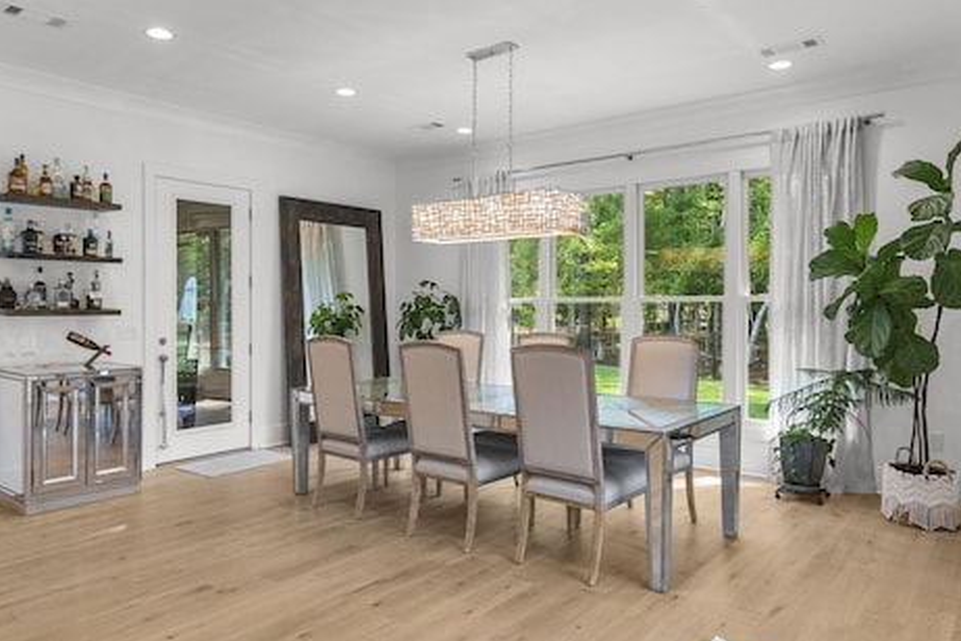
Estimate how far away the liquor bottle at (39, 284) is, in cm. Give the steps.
Edge pixels: (38, 265), (38, 309)
Actual size ≈ 28.3 cm
Apparent size = 309 − 265 = 44 px
Focal length ≈ 750 px
Depth = focal length × actual size / apparent size = 750 × 28.3 / 44 = 482.4 cm
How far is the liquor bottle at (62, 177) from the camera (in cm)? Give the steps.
Edge pixels: (59, 156), (62, 197)
Actual size ≈ 27.2 cm
Apparent size = √((62 − 59)² + (197 − 156)²) = 41 px
Depth = focal length × actual size / apparent size = 750 × 27.2 / 41 = 497.6 cm
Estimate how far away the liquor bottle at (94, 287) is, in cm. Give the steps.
Edge pixels: (95, 269), (95, 311)
Actual size ≈ 29.0 cm
Apparent size = 311 − 269 = 42 px
Depth = focal length × actual size / apparent size = 750 × 29.0 / 42 = 517.9 cm
